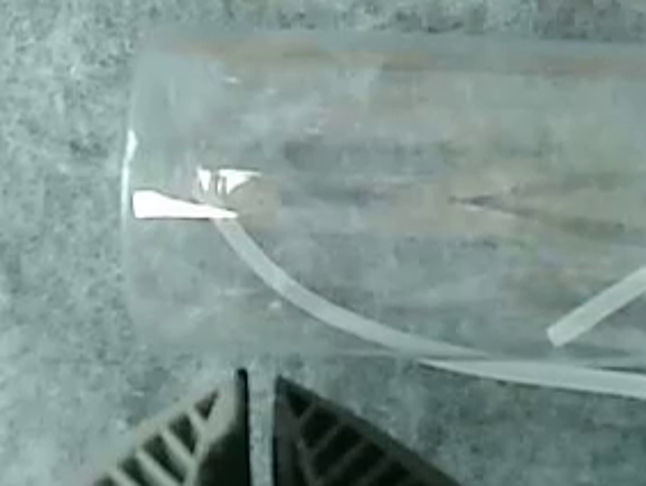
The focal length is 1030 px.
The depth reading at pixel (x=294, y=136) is 15.5 centimetres.
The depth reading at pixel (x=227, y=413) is 12.5 centimetres.
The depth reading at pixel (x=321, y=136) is 15.4 centimetres.
